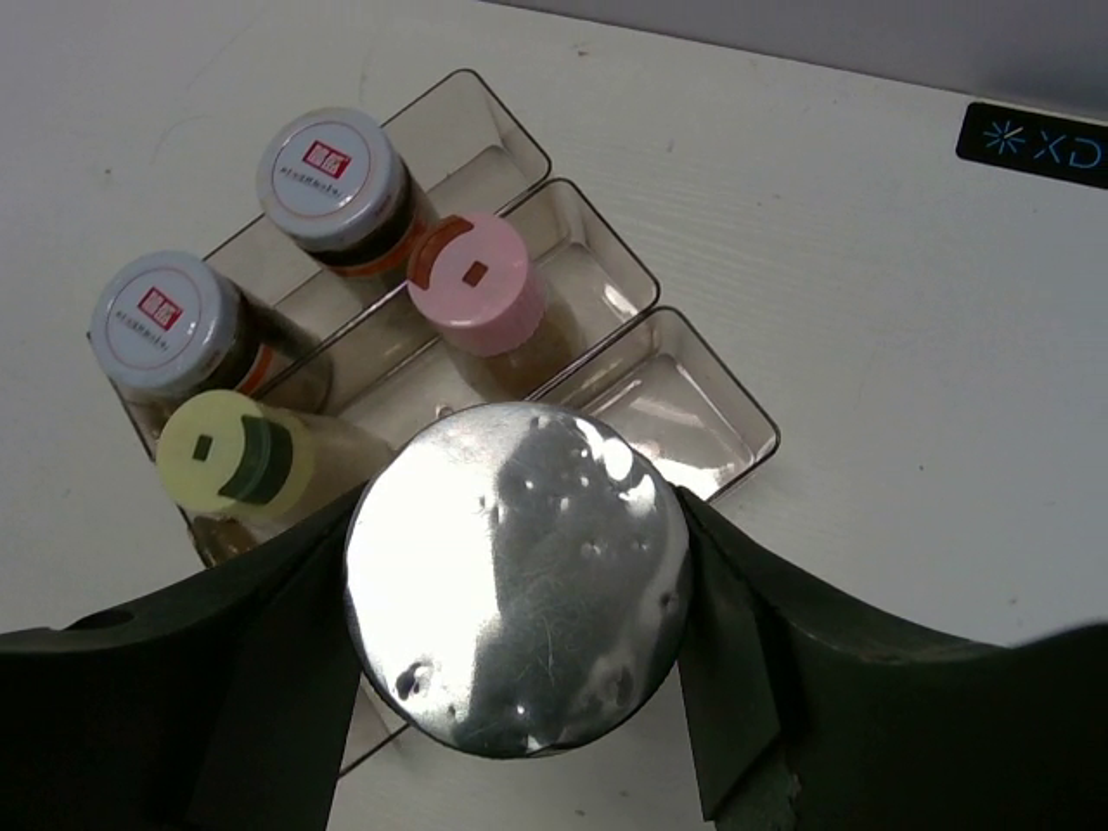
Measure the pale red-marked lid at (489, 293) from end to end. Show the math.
Physical size ≈ 5.4 cm
Edge pixels: (431, 231), (529, 336)
Size in pixels = √((529 - 431)² + (336 - 231)²) = 144 px
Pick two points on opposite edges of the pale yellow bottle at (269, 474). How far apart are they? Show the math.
Physical size ≈ 4.8 cm
Edge pixels: (256, 527), (286, 411)
Size in pixels = √((286 - 256)² + (527 - 411)²) = 120 px
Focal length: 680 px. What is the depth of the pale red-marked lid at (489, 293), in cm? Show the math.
Distance from the camera = focal length × physical size / size in pixels = 680 × 5.4 / 144 = 25.5 cm
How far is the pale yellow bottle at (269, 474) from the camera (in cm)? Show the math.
Distance from the camera = focal length × physical size / size in pixels = 680 × 4.8 / 120 = 27.2 cm
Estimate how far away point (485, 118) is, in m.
0.360
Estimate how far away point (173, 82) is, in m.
0.431
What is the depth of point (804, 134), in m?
0.358
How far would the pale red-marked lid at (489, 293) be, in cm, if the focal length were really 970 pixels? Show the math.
Distance from the camera = focal length × physical size / size in pixels = 970 × 5.4 / 144 = 36.4 cm
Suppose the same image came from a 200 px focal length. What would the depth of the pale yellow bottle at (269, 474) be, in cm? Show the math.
Distance from the camera = focal length × physical size / size in pixels = 200 × 4.8 / 120 = 8.0 cm
